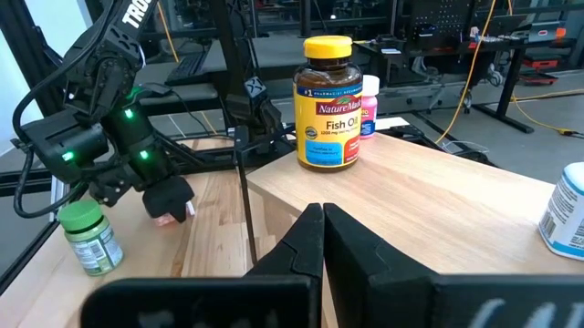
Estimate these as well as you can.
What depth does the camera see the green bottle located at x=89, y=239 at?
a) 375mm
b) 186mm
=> a
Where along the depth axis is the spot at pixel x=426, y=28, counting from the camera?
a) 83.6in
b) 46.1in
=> a
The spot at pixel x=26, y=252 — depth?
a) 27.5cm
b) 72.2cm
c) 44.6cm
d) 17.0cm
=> c
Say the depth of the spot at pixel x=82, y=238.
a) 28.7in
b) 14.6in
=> b
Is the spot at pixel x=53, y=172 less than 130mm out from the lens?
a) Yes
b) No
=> b
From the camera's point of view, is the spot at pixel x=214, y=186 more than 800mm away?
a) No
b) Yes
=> a
